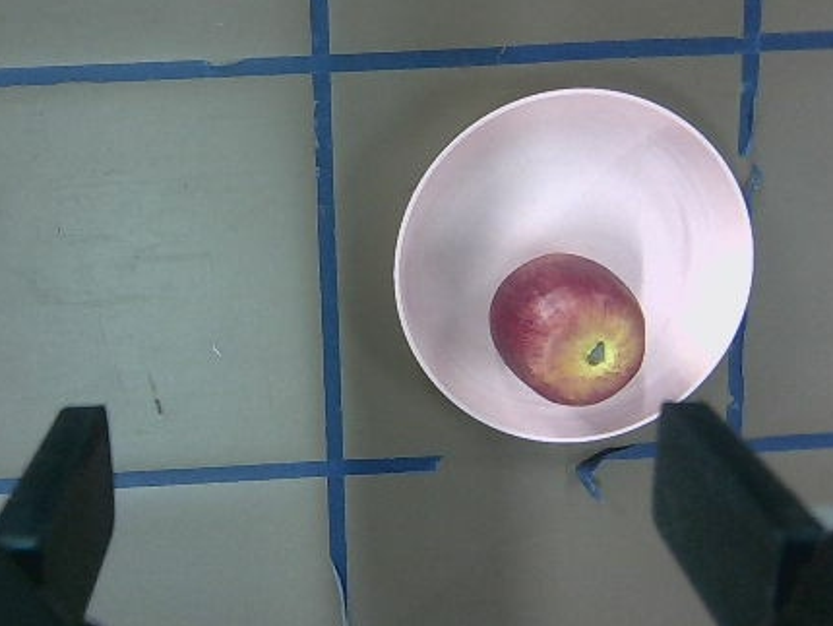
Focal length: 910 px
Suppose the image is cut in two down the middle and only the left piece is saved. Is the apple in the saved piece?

No.

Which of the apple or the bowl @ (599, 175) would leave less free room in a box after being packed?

The bowl.

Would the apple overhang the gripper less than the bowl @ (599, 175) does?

Yes.

